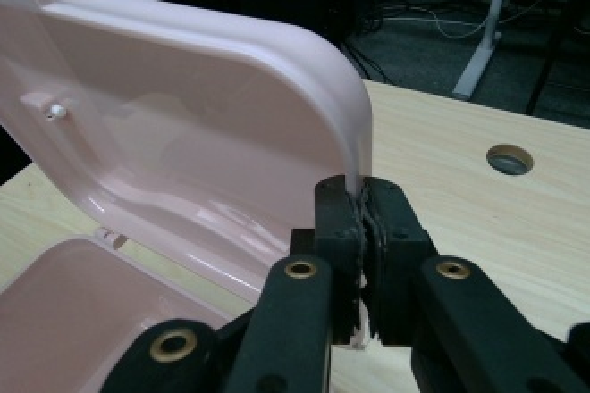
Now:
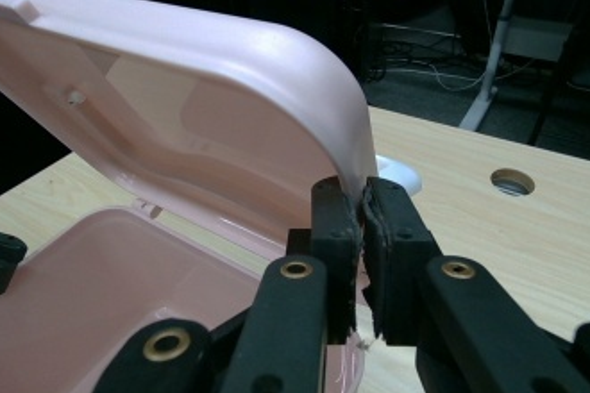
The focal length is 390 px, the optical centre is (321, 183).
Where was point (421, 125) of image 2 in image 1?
[413, 98]
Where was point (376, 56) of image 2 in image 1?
[372, 4]
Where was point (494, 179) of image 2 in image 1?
[490, 156]
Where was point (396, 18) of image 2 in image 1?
out of view
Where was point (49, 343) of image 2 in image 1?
[28, 375]
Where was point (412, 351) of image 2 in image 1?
[406, 351]
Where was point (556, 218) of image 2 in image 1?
[555, 200]
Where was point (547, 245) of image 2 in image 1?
[545, 231]
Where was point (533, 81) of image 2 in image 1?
[540, 22]
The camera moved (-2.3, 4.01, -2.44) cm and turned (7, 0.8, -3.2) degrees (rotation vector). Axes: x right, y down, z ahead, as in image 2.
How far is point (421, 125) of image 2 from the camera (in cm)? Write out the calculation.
In image 1: (413, 98)
Lens distortion: small
Corrected for the turn = (413, 98) rotated by (-7, -0.8, 3.2) degrees = (409, 152)
Shift in y = 152 - 125 = 27 px
Pixels from centre = 152 - 183 = -31 px
Depth = (focal length * move down - pixels from centre * move ahead) / shift = (390 * 4.01 - (-31) * (-2.44)) / 27 = (1563.9 - 75.64) / 27 = 1488.26 / 27 = 55.1 cm
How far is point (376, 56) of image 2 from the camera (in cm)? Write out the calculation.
In image 1: (372, 4)
Lens distortion: small
Corrected for the turn = (372, 4) rotated by (-7, -0.8, 3.2) degrees = (372, 62)
Shift in y = 62 - 56 = 6 px, too small to triangulate
Estimated depth ≈ 213.7 cm
